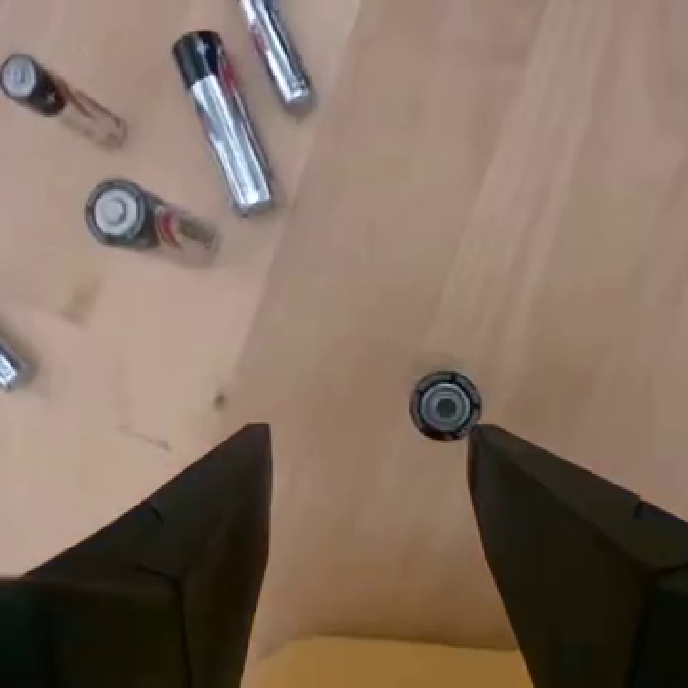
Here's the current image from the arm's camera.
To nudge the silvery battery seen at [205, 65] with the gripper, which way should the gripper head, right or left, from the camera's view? left
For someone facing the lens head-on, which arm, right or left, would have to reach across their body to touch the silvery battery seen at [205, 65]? left
